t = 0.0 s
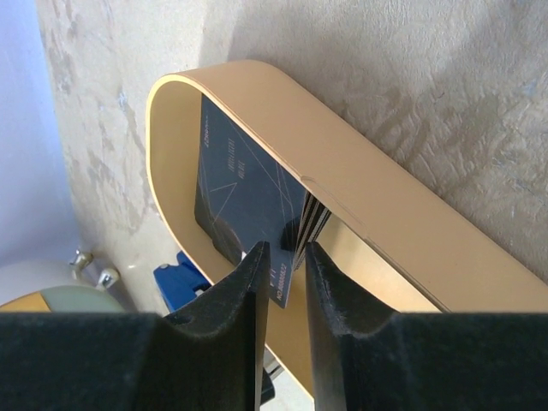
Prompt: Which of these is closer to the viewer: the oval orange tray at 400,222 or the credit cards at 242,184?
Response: the oval orange tray

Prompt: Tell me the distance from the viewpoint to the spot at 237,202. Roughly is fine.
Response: 16 cm

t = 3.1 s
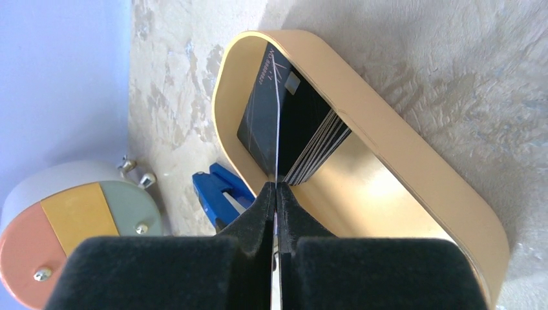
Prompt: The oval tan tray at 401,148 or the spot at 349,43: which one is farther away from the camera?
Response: the spot at 349,43

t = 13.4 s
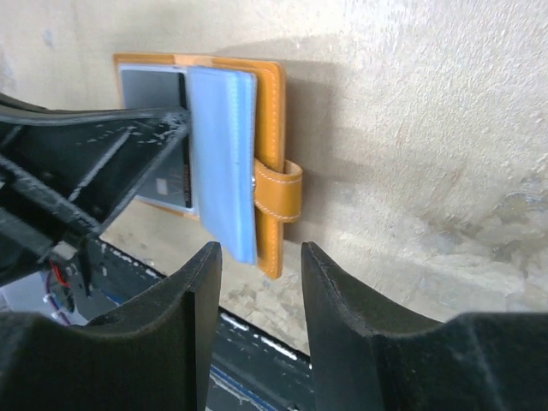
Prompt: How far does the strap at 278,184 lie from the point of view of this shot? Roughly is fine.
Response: 16 cm

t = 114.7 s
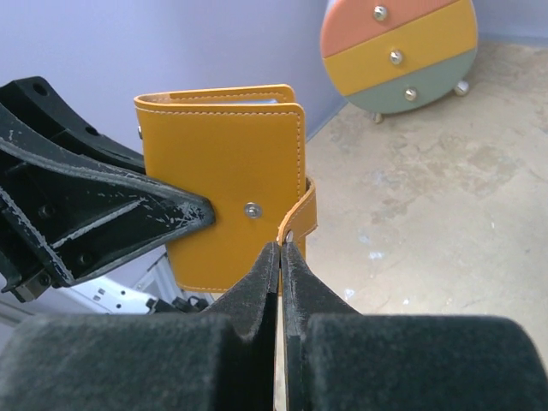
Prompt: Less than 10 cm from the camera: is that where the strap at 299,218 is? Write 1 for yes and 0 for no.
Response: 0

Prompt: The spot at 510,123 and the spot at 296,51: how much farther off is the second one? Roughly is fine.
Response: 21 cm

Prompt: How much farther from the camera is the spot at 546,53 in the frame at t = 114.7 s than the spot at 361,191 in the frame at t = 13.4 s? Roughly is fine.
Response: 41 cm

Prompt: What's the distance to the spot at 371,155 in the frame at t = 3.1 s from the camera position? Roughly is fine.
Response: 17 cm

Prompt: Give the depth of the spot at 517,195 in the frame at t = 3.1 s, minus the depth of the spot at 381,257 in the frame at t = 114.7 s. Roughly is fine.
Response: -41 cm

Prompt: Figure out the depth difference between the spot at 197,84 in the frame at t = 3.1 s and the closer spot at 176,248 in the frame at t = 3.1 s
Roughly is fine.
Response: 26 cm

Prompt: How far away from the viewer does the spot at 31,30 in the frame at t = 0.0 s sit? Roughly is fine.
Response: 37 cm

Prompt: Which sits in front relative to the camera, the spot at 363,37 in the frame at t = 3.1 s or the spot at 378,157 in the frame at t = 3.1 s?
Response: the spot at 378,157 in the frame at t = 3.1 s

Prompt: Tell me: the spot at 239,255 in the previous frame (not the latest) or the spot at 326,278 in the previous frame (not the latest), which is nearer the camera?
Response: the spot at 326,278 in the previous frame (not the latest)

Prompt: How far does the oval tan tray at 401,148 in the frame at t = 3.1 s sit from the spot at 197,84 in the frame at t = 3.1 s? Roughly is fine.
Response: 24 cm

